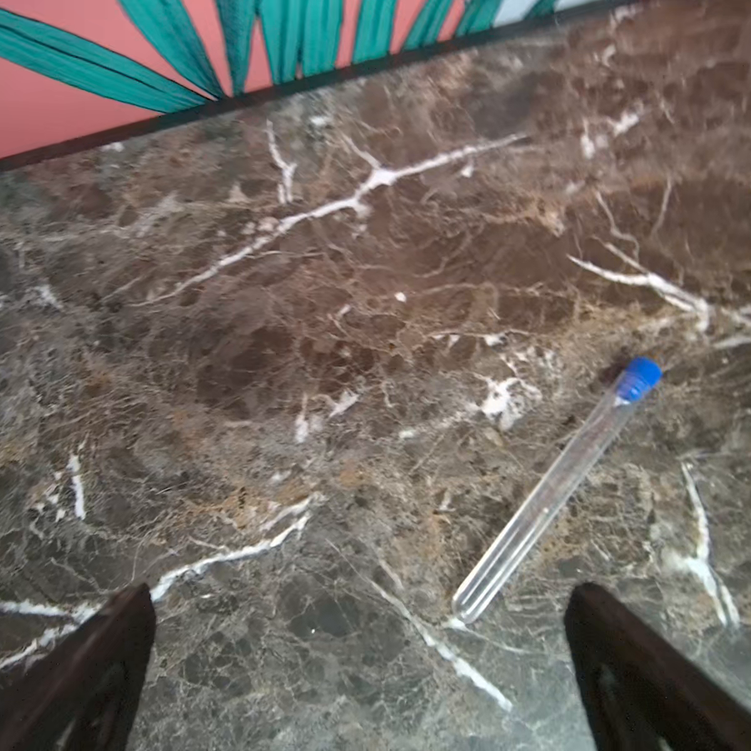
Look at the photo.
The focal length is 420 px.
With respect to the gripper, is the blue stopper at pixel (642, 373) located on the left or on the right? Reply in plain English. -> The blue stopper at pixel (642, 373)? right.
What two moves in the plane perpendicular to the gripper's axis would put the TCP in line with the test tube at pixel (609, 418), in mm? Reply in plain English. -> Move 140 millimeters right and 41 millimeters down.
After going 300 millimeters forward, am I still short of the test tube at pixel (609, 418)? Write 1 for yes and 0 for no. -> 0
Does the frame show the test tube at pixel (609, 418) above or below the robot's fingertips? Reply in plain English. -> In the frame, the test tube at pixel (609, 418) is above the robot's fingertips.
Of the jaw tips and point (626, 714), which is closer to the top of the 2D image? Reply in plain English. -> The jaw tips are nearer the top of the 2D image than point (626, 714).
